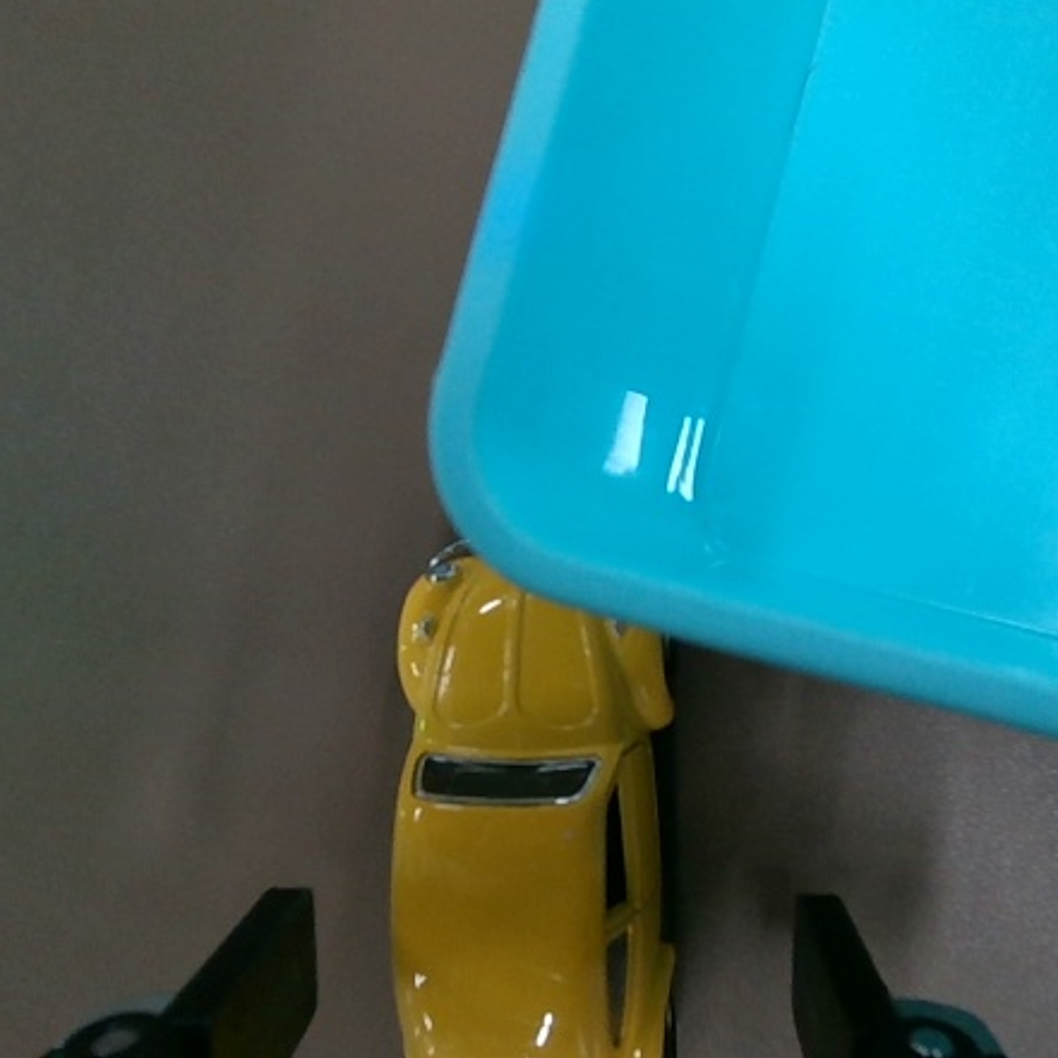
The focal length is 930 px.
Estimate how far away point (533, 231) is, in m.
0.09
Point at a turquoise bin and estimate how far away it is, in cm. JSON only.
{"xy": [992, 322], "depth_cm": 16.3}
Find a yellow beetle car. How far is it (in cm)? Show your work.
Position in the image: (536, 864)
Edge pixels: (394, 840), (660, 840)
Size in pixels = 660 − 394 = 266 px
True size ≈ 4.5 cm
Depth = focal length × true size / size in pixels = 930 × 4.5 / 266 = 15.7 cm
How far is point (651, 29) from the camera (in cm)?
10.1
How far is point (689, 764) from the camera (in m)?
0.17
